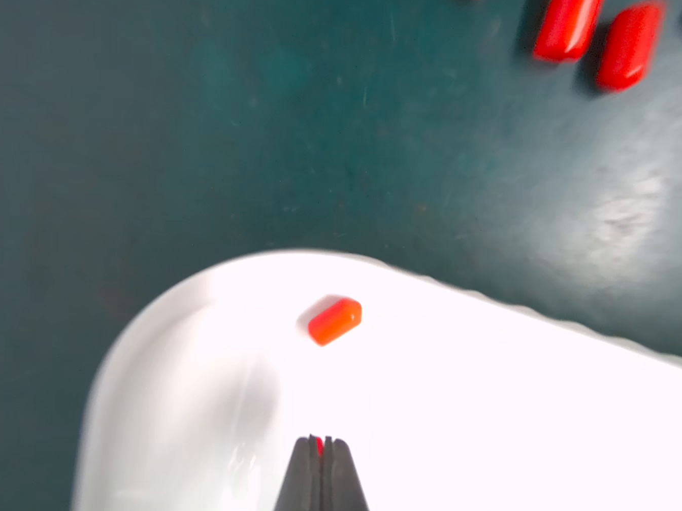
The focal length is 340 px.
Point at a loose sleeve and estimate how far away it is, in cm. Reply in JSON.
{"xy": [334, 320], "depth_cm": 11.7}
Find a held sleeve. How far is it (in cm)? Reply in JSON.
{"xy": [319, 444], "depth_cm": 9.4}
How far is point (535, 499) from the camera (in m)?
0.121
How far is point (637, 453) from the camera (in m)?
0.115
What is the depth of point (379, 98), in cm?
11.2
